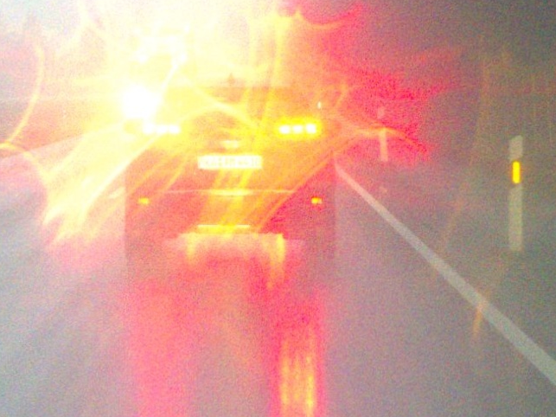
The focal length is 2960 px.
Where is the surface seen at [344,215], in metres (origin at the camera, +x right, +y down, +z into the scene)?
(0.53, 0.06, 23.45)

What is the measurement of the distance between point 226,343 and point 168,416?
792 mm

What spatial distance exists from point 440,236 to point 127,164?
254 centimetres

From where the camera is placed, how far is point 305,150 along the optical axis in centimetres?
2340

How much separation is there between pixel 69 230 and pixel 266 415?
6.99 feet

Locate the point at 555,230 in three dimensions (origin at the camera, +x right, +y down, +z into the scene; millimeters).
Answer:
(2540, 202, 27095)

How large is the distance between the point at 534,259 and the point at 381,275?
150 inches

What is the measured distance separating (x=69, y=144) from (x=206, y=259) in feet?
4.60

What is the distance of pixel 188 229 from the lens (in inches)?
924

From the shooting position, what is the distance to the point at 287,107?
23403 mm

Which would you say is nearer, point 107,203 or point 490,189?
point 107,203

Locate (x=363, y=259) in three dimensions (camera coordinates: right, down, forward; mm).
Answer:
(676, 397, 23378)

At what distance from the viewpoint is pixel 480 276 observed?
23.3m

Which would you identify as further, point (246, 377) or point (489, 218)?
point (489, 218)

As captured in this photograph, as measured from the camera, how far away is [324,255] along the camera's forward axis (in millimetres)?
23475

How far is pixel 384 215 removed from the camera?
23.4m

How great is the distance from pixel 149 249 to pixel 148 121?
1.01 meters

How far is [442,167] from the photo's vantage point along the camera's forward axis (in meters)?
23.4

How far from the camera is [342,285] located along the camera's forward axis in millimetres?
23434

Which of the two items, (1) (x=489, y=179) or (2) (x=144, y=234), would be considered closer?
(2) (x=144, y=234)

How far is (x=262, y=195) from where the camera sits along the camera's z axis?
23375 mm
